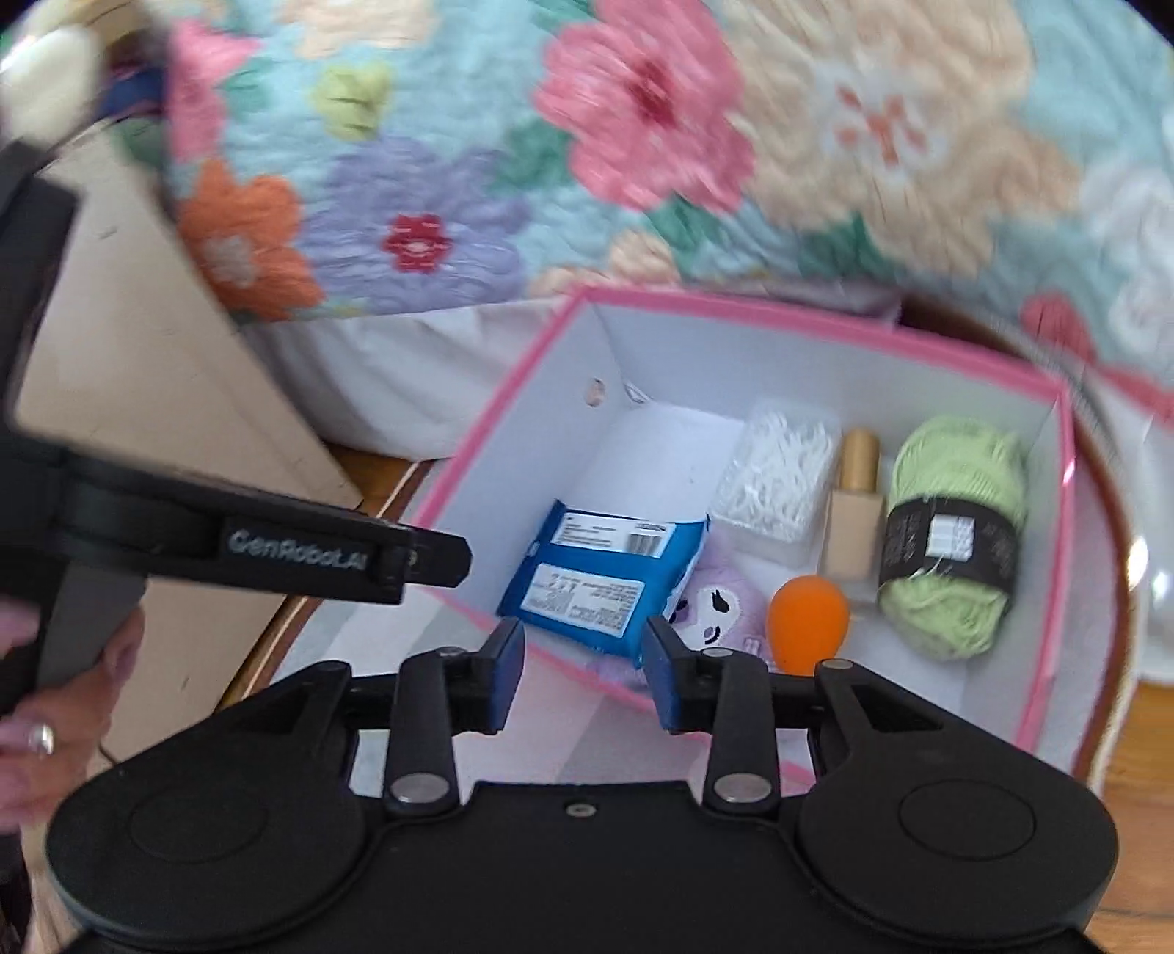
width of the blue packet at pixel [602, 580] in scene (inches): 2.8
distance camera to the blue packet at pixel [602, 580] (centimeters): 28.8
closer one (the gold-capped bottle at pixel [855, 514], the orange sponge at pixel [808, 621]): orange sponge
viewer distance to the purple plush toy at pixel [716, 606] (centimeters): 26.3
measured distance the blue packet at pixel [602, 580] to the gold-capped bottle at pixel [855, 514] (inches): 5.5
